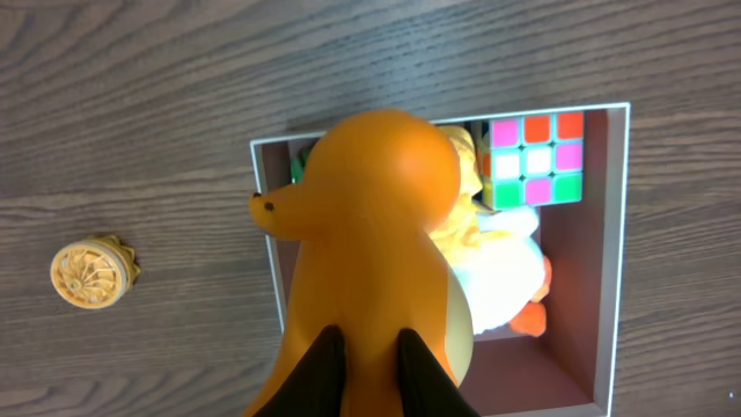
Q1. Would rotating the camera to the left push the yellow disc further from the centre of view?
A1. no

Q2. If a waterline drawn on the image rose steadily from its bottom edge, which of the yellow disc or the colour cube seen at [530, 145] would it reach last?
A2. the colour cube

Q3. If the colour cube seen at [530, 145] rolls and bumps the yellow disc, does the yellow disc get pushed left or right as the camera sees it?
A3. left

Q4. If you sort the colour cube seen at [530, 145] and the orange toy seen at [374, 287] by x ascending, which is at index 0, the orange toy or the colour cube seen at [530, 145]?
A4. the orange toy

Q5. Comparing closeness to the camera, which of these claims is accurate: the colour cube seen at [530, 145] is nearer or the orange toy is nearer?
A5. the orange toy is nearer

